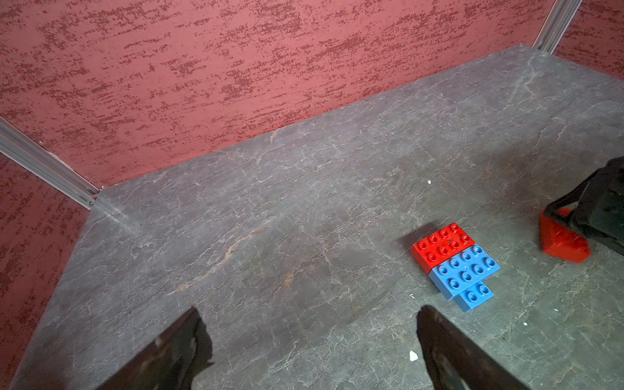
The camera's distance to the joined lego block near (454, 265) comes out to 24.8 cm.
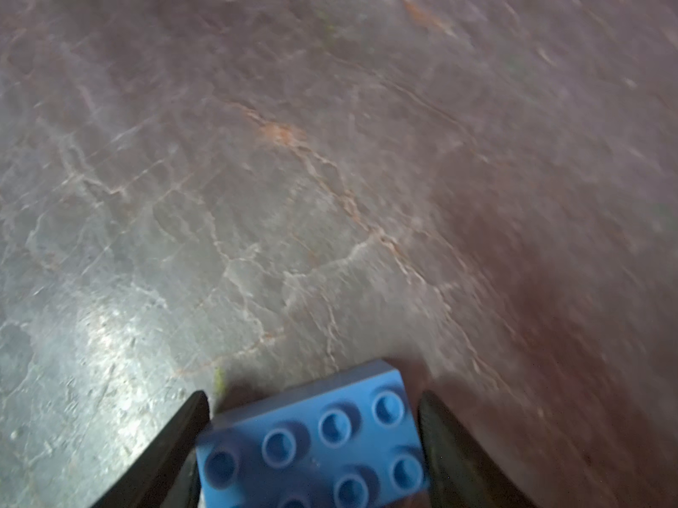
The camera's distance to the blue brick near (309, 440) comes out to 8.2 cm.
